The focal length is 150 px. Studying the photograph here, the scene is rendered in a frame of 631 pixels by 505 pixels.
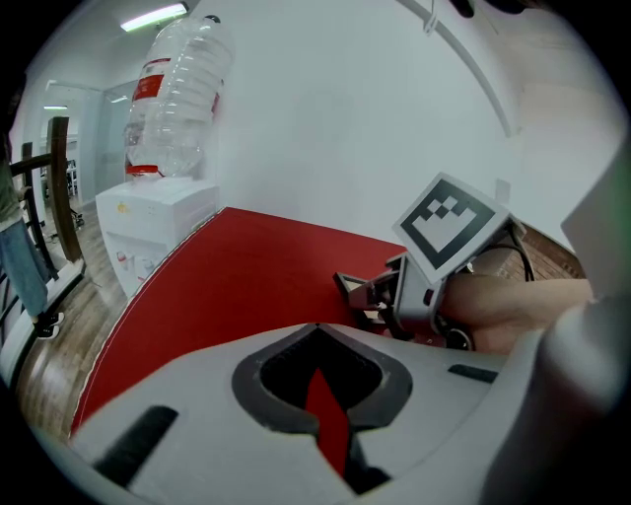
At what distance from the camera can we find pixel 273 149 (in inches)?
18.08

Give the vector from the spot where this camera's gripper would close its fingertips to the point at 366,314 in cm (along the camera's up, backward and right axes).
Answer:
(-4.6, -11.4, 7.3)

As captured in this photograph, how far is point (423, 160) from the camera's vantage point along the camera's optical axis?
57.4 cm

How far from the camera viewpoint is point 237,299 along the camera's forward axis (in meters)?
0.203

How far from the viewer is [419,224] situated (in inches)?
3.92

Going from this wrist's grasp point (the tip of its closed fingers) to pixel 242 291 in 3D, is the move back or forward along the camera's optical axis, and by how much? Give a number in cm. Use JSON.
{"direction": "forward", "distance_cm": 10.9}

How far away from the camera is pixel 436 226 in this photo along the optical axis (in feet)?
0.282

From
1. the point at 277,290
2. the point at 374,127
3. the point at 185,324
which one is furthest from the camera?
the point at 374,127

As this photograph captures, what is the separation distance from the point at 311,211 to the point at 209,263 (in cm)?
45.0

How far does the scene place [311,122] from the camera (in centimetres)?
43.5

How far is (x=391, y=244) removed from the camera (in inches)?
30.18

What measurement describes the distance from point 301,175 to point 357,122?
307 mm

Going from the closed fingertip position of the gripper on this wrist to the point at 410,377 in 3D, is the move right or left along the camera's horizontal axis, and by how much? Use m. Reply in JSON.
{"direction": "right", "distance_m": 0.031}

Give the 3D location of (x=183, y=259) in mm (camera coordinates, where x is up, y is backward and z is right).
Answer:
(-14, -225, -247)

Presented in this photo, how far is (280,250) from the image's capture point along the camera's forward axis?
14.43 inches

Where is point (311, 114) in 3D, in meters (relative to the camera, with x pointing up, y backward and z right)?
(0.491, -0.419, -0.017)

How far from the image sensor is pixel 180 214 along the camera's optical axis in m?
0.267

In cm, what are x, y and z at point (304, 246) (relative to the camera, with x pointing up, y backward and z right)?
(1.9, -42.7, -3.4)

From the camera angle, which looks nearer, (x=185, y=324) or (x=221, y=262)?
(x=185, y=324)

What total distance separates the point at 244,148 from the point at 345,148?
1.238ft

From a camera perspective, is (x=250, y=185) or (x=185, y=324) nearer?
(x=185, y=324)

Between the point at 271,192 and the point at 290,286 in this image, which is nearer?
the point at 290,286

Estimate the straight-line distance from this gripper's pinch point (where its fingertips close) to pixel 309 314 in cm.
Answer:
12.2

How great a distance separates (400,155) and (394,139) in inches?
3.01

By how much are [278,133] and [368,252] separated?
541mm

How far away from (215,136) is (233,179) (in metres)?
0.171

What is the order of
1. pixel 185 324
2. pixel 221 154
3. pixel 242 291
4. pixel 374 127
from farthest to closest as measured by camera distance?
1. pixel 374 127
2. pixel 221 154
3. pixel 242 291
4. pixel 185 324
